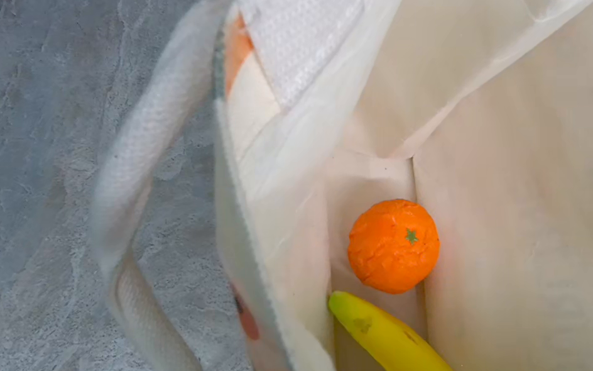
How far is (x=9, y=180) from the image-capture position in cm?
36.4

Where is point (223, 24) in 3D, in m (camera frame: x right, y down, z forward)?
(-0.014, -0.030, 0.084)

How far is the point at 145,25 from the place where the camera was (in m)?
0.425

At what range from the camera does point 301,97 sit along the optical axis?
0.360ft

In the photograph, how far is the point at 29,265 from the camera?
0.345 m

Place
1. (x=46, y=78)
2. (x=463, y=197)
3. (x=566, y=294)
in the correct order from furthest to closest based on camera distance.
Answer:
(x=46, y=78)
(x=463, y=197)
(x=566, y=294)

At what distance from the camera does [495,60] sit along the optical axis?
17.7 cm

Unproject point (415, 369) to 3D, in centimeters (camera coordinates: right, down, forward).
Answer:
(8.0, 11.3, 28.4)

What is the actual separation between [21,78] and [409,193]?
0.360 meters

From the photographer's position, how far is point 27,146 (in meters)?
0.374

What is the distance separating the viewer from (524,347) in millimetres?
272

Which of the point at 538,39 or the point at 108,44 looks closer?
the point at 538,39

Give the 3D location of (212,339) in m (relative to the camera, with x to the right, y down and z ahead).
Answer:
(-0.062, 0.108, 0.337)

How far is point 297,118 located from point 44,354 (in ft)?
0.993

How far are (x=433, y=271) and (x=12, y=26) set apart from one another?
0.437m

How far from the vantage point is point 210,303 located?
1.132ft

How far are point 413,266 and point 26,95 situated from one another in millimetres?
359

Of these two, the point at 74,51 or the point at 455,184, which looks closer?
the point at 455,184

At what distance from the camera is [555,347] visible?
0.255 metres

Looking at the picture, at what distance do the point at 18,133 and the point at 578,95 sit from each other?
16.37 inches

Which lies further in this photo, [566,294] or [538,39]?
[566,294]

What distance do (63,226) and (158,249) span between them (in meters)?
0.077

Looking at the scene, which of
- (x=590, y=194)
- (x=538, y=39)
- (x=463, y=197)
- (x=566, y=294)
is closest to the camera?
(x=538, y=39)
